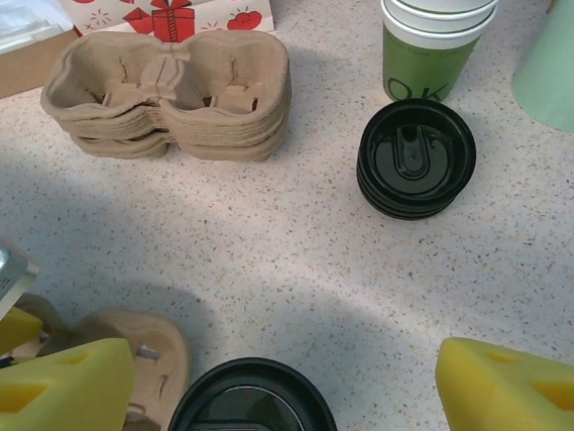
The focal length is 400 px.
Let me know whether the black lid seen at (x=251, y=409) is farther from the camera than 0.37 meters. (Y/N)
N
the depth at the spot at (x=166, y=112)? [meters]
0.314 meters
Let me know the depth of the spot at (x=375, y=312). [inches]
12.7 inches
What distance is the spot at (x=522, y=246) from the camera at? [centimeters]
33.1 centimeters
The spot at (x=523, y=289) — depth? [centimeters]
31.7 centimeters
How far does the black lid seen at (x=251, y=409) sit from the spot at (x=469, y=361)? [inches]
5.7 inches
